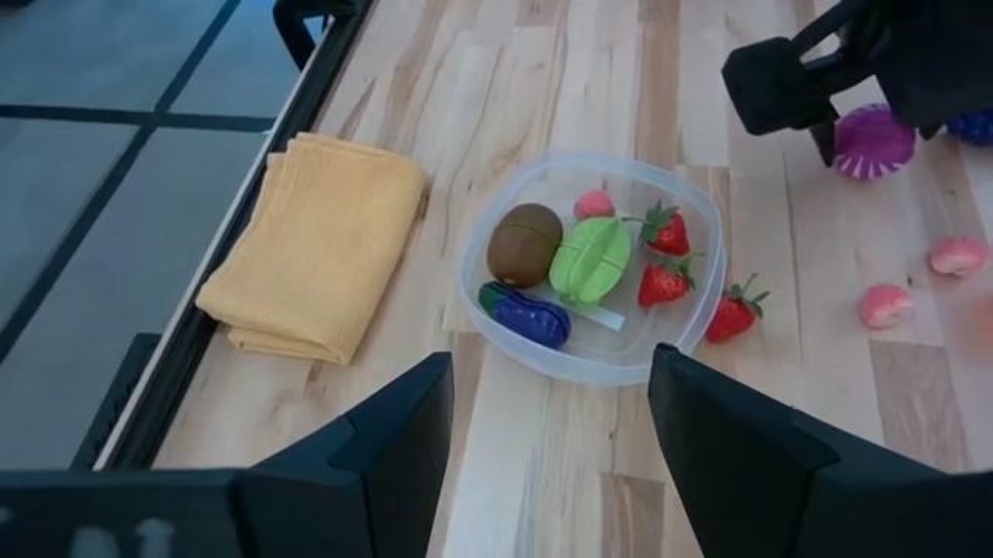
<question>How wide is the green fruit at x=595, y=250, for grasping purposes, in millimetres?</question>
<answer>approximately 48 millimetres</answer>
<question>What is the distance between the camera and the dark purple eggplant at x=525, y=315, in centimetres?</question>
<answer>approximately 34.3 centimetres</answer>
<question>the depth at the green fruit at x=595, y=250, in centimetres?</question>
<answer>approximately 35.0 centimetres</answer>
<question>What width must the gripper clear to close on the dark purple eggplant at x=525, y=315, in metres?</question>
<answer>approximately 0.027 metres</answer>
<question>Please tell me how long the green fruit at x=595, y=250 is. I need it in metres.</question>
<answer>approximately 0.069 metres</answer>
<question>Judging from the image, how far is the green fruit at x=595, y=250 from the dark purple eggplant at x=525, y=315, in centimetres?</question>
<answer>approximately 6.7 centimetres</answer>
